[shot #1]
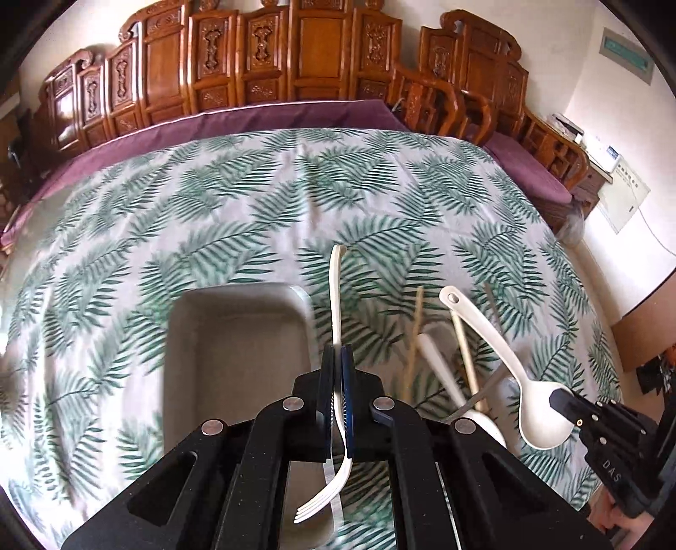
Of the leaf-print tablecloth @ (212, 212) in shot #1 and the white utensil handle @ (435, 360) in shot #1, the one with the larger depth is the leaf-print tablecloth.
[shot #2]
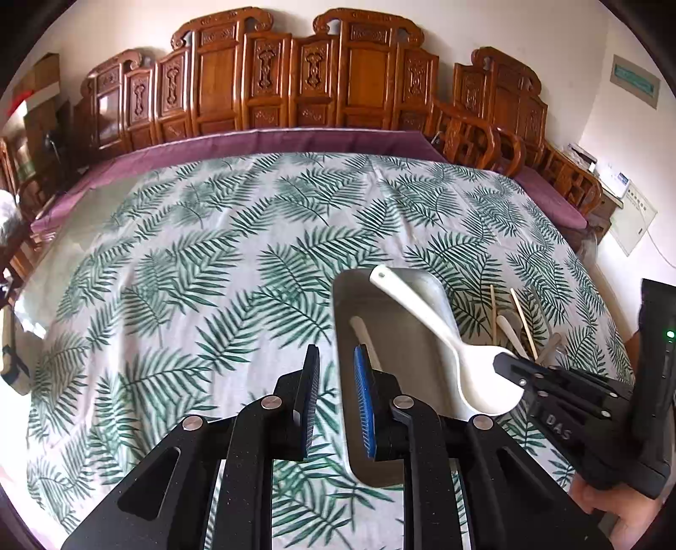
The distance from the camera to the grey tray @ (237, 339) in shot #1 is 23 centimetres.
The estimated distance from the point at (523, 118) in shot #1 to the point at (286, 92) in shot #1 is 127 centimetres.
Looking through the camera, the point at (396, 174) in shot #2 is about 53 centimetres away.
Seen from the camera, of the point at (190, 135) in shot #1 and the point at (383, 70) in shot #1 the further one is the point at (383, 70) in shot #1.
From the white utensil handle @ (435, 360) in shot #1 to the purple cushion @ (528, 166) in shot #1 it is 111 centimetres.
